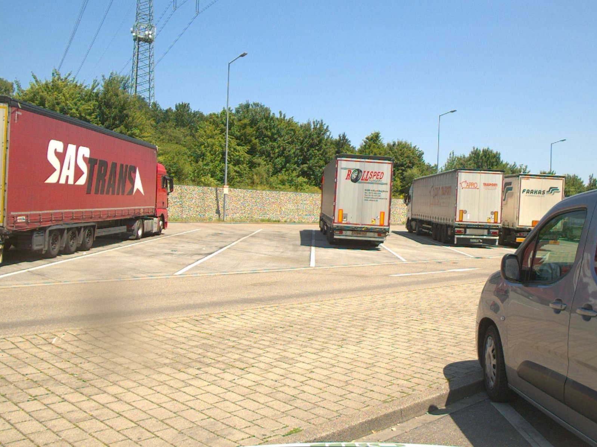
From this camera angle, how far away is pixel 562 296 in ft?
13.1

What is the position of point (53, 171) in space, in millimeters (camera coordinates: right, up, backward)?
(-6943, 1396, -17436)

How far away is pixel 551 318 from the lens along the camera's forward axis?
13.3 feet

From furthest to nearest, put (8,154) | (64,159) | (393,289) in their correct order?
(64,159), (8,154), (393,289)

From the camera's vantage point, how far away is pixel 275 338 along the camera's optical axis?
6908 millimetres

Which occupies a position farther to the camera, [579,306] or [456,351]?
[456,351]

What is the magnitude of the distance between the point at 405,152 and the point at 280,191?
72.5 ft

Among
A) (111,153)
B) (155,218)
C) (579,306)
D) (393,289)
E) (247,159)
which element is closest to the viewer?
(579,306)

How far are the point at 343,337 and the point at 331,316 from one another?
1386 millimetres

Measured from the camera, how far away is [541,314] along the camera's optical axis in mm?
4242

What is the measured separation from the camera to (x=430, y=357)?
20.6ft

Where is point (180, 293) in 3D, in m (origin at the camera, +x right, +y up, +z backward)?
(-2.28, -1.29, -11.75)

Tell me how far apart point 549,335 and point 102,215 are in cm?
1939

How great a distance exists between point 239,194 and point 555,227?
46517 mm

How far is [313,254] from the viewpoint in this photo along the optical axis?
22897mm

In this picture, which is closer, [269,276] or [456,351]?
[456,351]

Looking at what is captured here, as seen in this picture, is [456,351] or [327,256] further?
[327,256]

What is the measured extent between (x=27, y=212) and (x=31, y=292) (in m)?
4.82

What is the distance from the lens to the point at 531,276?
457 centimetres

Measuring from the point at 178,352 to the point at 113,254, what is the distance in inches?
576

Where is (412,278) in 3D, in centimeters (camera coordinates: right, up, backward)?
(293, -133, -1529)

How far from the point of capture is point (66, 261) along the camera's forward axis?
17.4 m

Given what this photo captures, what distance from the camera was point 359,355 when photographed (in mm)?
6264
